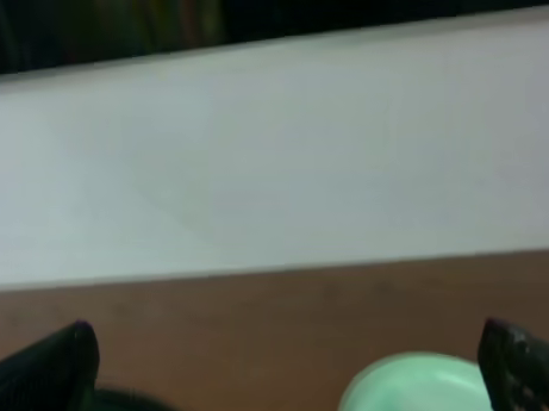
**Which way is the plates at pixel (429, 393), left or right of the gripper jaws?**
right

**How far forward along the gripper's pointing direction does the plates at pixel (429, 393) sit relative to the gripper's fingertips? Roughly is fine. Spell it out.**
two hundred eight millimetres

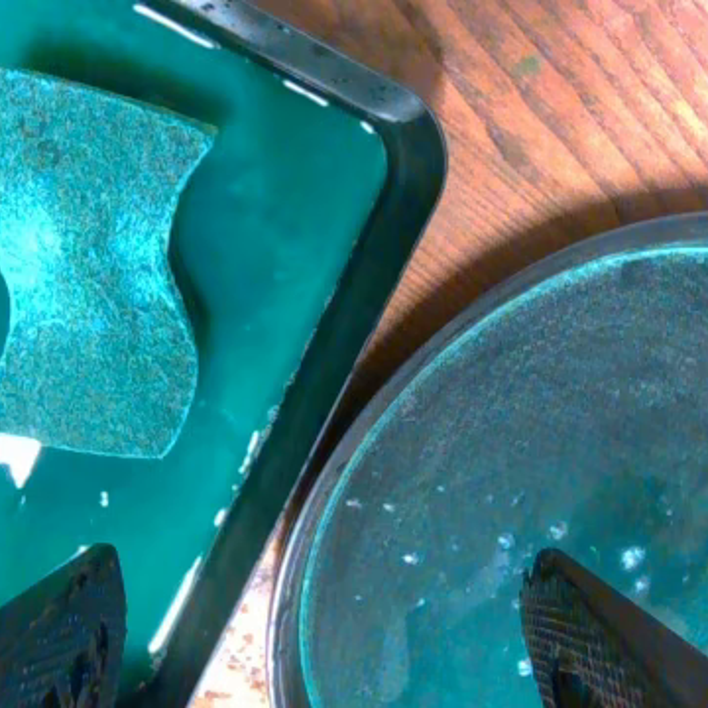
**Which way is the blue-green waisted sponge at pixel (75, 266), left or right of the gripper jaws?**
left

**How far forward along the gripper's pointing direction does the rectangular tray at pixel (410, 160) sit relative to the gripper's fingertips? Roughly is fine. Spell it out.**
one hundred fifty-five millimetres

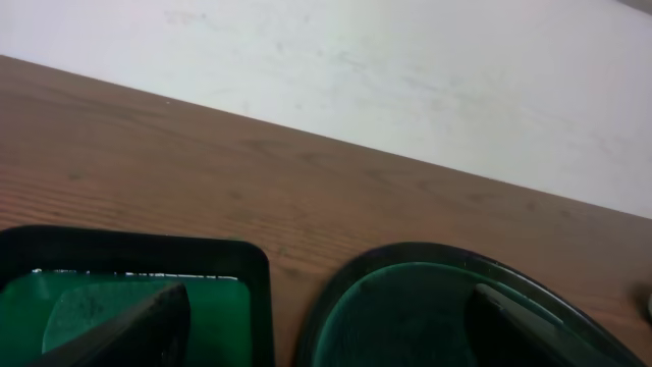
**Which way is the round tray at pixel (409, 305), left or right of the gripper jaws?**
right

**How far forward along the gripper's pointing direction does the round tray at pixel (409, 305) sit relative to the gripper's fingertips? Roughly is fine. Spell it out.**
one hundred sixty-seven millimetres

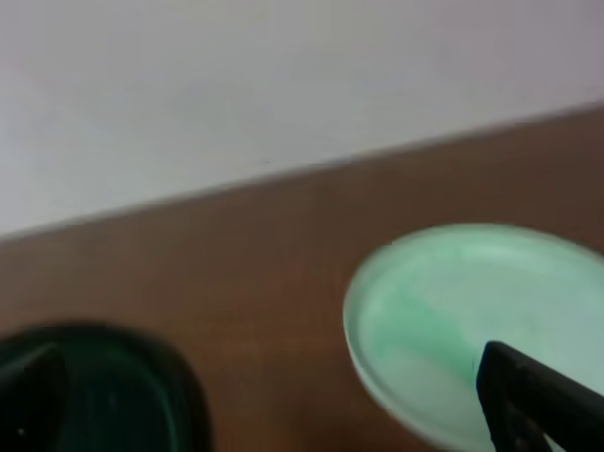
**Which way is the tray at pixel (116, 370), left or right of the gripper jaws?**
left

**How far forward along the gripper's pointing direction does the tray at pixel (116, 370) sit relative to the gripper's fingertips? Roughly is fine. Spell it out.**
one hundred ninety-three millimetres

